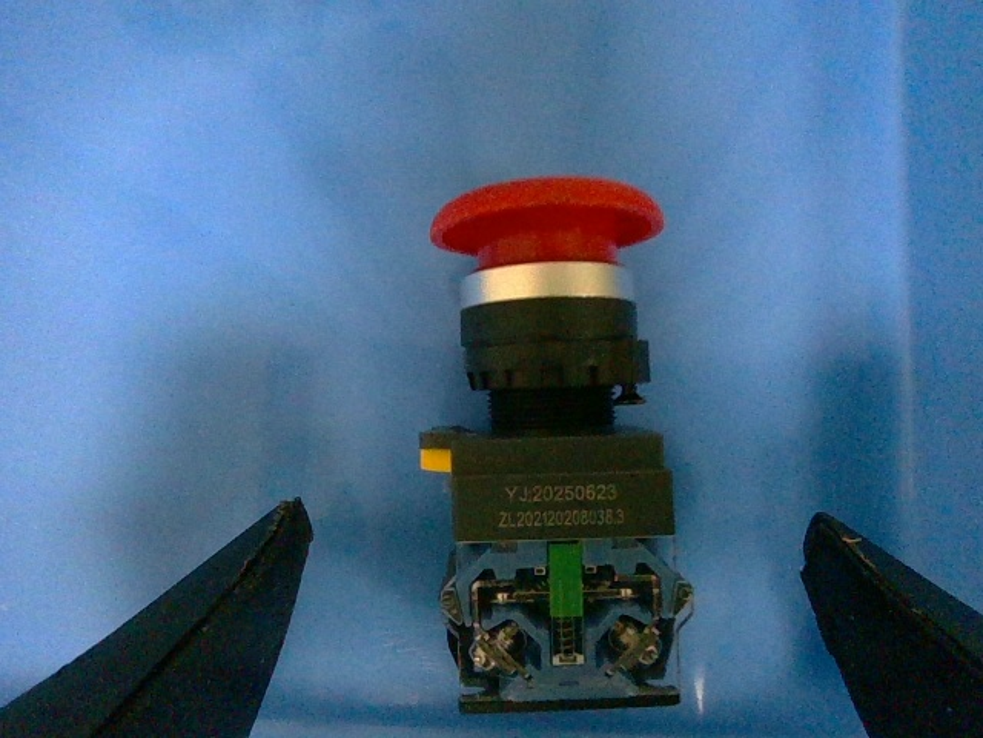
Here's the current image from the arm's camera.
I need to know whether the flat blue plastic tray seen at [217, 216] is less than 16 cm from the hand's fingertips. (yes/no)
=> yes
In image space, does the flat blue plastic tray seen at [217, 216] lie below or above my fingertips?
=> In the 2D image, the flat blue plastic tray seen at [217, 216] is above the fingertips.
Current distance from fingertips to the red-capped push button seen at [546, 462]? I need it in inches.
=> The distance from the fingertips to the red-capped push button seen at [546, 462] is 0.6 in.
